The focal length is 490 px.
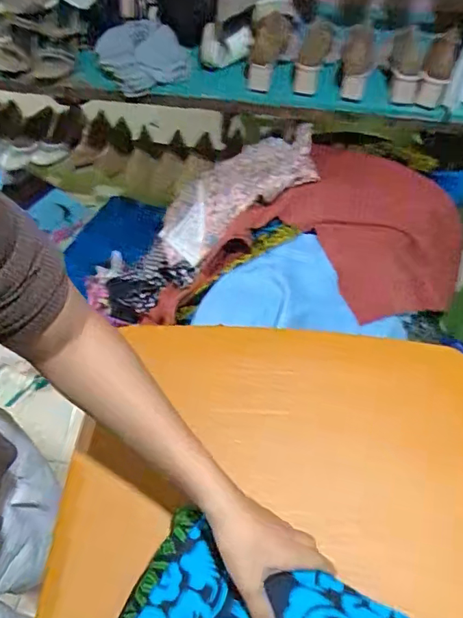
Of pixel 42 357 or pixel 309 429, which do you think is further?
pixel 309 429

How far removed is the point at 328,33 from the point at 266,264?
615 mm

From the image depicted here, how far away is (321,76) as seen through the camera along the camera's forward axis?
1.05m

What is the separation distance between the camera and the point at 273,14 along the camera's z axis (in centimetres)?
109.3

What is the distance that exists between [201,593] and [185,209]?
3.054ft

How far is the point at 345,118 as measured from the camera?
111.7 cm

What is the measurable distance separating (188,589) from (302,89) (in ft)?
3.23

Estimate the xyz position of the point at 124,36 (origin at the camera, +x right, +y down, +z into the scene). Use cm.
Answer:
(-24.4, -62.1, 112.2)

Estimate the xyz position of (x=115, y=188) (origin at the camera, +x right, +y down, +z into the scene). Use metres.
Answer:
(-0.380, -0.396, 1.611)

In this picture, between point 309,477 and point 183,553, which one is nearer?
point 183,553

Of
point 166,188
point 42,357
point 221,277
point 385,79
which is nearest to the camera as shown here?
point 42,357

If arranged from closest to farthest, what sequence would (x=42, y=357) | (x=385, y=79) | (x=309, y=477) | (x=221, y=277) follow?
1. (x=42, y=357)
2. (x=309, y=477)
3. (x=221, y=277)
4. (x=385, y=79)

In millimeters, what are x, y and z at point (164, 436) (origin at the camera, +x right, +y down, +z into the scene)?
(-55, 105, 403)

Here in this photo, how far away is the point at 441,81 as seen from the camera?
101.3 centimetres

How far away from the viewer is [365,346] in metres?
0.62

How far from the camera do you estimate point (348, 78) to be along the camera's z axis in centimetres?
104.2

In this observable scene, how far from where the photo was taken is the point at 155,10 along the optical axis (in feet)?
3.67

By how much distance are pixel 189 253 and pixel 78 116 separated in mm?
721

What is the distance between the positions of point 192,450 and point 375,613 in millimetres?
217

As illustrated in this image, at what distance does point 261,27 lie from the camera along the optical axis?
3.642 ft

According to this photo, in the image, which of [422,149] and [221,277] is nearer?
[221,277]

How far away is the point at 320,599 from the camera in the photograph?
434 millimetres

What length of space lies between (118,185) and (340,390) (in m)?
1.24
